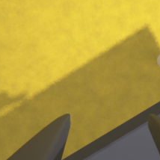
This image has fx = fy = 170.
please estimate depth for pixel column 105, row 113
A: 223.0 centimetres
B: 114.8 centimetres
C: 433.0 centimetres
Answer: B
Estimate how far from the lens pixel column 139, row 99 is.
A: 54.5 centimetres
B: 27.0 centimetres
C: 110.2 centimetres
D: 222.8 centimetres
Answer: C
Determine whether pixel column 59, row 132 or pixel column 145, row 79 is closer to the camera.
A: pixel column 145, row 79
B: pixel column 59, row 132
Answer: B
